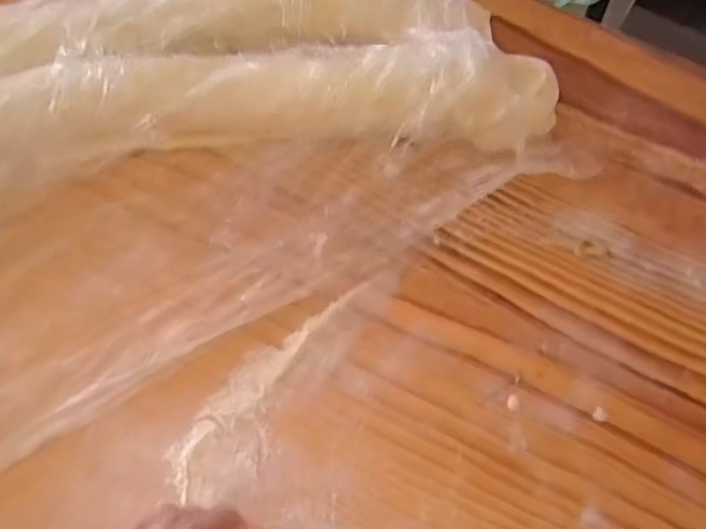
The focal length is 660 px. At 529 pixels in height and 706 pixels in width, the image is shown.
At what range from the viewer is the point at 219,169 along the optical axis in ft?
1.721

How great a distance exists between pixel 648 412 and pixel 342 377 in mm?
234

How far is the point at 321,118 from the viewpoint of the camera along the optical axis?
0.533 metres

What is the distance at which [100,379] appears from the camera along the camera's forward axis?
0.467 metres

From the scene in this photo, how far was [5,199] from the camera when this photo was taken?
1.635 ft

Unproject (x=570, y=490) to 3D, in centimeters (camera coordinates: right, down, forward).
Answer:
(15.5, 16.1, 46.6)

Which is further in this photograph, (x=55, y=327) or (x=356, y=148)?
(x=356, y=148)

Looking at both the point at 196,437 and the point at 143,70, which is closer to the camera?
the point at 196,437

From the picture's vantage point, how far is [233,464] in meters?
0.456

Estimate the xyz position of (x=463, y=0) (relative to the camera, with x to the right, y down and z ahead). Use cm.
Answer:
(9.8, -23.4, 57.4)

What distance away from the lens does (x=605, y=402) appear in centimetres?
49.3

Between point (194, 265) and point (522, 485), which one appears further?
point (194, 265)

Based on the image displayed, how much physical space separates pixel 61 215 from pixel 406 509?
34.5 centimetres

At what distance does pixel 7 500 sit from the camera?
436mm

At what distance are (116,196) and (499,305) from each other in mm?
324

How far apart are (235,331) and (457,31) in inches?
12.26

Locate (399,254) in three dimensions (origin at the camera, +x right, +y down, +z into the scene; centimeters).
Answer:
(3.8, -0.8, 52.7)

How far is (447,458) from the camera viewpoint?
1.539 feet

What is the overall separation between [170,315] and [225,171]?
12.1 centimetres

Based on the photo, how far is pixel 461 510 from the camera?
455mm

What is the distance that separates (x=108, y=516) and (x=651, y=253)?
1.512 ft
